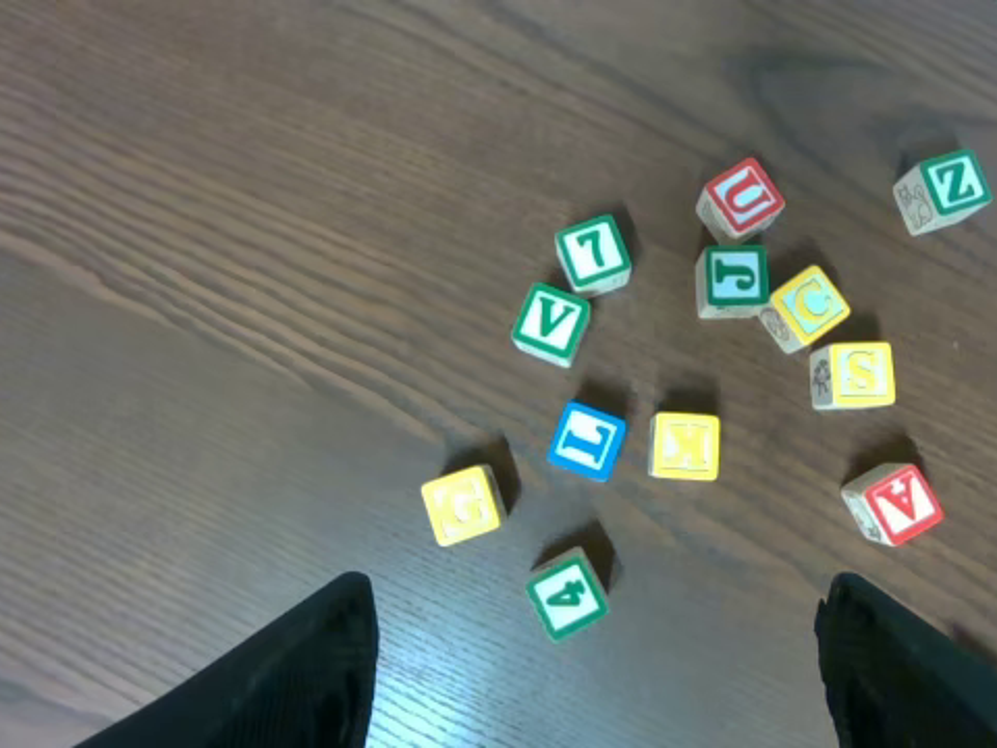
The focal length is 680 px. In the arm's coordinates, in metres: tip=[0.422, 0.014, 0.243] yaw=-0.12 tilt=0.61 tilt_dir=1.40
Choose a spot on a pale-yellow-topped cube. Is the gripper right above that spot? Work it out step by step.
Pale-yellow-topped cube: at (466, 510)
Spot straight below the gripper: (573, 514)
Error right in the image ≈ -0.050 m
Error up in the image ≈ 0.003 m
Image right, in the arm's axes = (cos(yaw), sin(yaw)) = (cos(-0.12), sin(-0.12)) = (0.993, -0.120)
Image up, in the arm's axes = (-sin(yaw), cos(yaw)) = (0.120, 0.993)
Move = error right × image right + error up × image up = -0.050 × (0.993, -0.120) + 0.003 × (0.120, 0.993) = (-0.049, 0.009) m
New position = tip + move = (0.422, 0.014) + (-0.049, 0.009) = (0.373, 0.023) m
Length of the move = √((-0.049)² + 0.009²) = 0.050 m
Lined up (within 0.02 m)? 0.050 ≥ 0.02, so no
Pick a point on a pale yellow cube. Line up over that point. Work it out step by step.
Pale yellow cube: at (852, 383)
Spot straight below the gripper: (573, 514)
Error right in the image ≈ 0.131 m
Error up in the image ≈ 0.063 m
Image right, in the arm's axes = (cos(yaw), sin(yaw)) = (cos(-0.12), sin(-0.12)) = (0.993, -0.120)
Image up, in the arm's axes = (-sin(yaw), cos(yaw)) = (0.120, 0.993)
Move = error right × image right + error up × image up = 0.131 × (0.993, -0.120) + 0.063 × (0.120, 0.993) = (0.138, 0.047) m
New position = tip + move = (0.422, 0.014) + (0.138, 0.047) = (0.560, 0.061) m
Length of the move = √(0.138² + 0.047²) = 0.146 m
Lined up already (within 0.02 m)? 0.146 ≥ 0.02, so no
